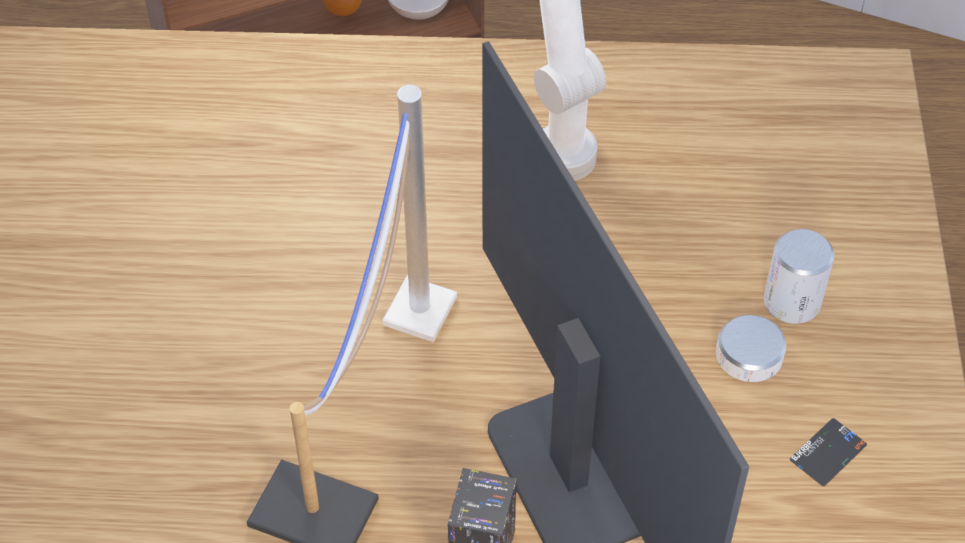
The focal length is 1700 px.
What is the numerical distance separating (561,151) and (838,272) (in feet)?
1.32

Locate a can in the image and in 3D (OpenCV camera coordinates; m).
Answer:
(750, 348), at (0.333, 0.096, 2.109)

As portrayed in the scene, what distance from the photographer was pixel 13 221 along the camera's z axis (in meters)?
2.28

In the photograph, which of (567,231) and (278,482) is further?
(278,482)

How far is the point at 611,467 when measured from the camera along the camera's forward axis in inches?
75.14

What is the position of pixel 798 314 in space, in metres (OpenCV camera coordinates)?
(0.402, 0.055, 2.154)

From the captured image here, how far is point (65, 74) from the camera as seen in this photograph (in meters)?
2.44

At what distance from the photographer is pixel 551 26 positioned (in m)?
2.14

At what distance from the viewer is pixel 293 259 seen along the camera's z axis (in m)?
2.24

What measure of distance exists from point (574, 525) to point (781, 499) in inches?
9.92

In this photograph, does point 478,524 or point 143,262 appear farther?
point 143,262

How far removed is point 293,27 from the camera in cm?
315.9

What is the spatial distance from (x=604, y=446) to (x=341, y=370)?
309 mm

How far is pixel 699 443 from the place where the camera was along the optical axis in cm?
160.5

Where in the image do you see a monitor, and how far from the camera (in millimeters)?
[597, 362], 1812 millimeters

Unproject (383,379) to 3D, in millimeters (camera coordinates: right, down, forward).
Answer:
(-124, 135, 2123)

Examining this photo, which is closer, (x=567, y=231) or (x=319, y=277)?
(x=567, y=231)

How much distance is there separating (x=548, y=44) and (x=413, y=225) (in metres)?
0.32

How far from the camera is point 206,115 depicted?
7.864 feet
